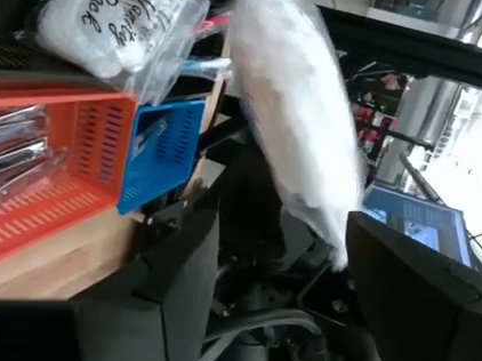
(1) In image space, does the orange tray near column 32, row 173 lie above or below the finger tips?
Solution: above
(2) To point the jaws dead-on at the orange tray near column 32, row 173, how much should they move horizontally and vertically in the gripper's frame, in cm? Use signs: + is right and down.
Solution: -19.1, 6.2
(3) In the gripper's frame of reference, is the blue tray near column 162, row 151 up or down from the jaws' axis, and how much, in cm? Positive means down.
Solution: 10.6
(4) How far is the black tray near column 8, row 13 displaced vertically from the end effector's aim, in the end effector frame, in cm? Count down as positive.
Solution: -6.3
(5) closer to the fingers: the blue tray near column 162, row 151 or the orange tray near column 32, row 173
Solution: orange tray
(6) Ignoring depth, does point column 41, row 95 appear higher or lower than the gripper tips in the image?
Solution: higher
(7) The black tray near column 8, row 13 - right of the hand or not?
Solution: no
